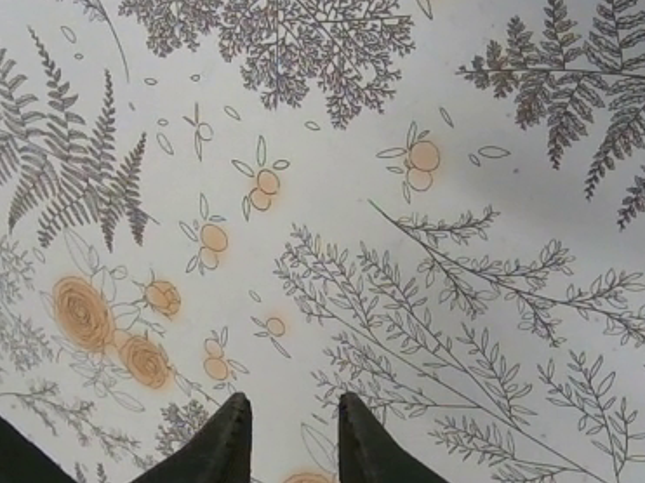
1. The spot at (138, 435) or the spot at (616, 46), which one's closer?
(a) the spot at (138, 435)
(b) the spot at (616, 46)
(b)
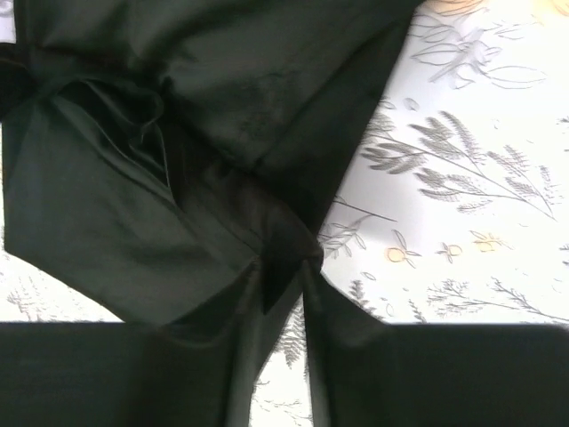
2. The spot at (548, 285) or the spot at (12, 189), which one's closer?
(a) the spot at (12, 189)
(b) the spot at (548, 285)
(b)
